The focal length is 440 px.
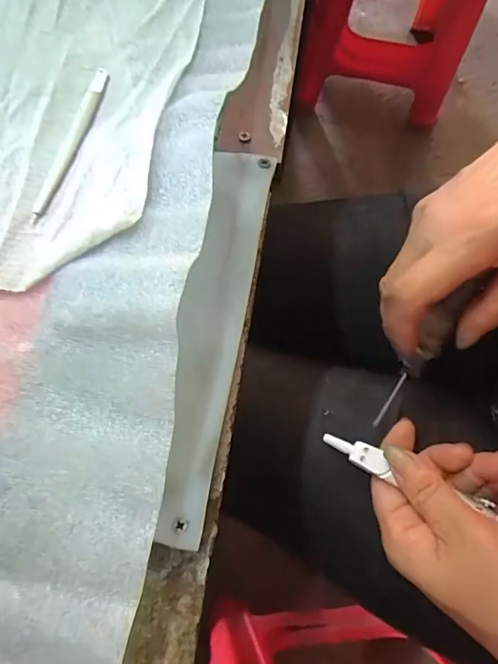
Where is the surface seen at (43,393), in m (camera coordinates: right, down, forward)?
(-0.092, 0.028, 0.196)

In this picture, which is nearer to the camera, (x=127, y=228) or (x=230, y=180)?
(x=127, y=228)

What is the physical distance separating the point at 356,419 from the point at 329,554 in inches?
3.58

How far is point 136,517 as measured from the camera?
0.570 feet

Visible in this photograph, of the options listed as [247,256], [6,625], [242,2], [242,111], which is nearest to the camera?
[6,625]

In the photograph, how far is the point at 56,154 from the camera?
0.248 m

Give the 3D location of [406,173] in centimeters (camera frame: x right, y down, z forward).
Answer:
(40.3, -40.6, 112.4)

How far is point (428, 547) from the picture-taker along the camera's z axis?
22.6 centimetres

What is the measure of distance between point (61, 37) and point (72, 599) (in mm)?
310

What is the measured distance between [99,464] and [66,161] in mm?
169

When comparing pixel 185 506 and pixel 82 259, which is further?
pixel 82 259

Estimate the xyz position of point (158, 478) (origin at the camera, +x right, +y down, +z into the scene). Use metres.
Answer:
(-0.036, 0.059, 0.176)

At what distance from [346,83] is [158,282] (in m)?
1.120

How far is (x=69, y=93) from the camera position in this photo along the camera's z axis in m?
0.259

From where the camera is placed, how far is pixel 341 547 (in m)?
0.291

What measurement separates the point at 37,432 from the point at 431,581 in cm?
20.1

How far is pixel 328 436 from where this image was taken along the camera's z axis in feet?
0.926

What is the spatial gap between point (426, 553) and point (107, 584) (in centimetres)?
15.7

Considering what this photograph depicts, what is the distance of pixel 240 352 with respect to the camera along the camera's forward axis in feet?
0.715

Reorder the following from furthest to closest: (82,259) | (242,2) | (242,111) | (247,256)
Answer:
(242,2), (242,111), (247,256), (82,259)

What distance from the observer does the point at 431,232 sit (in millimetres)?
224

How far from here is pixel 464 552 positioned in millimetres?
212

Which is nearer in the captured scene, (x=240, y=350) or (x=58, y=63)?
(x=240, y=350)
